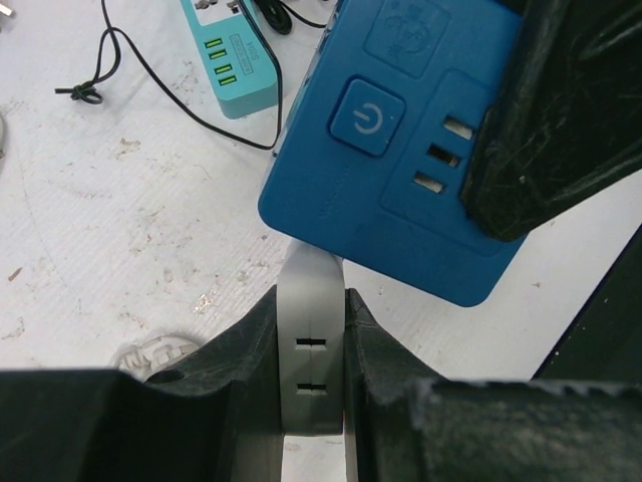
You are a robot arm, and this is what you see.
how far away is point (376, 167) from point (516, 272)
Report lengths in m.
0.281 metres.
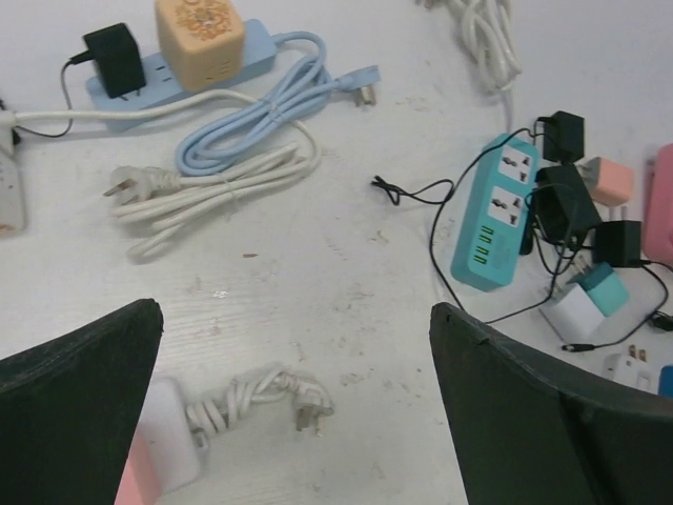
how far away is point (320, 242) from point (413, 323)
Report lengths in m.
0.115 metres.
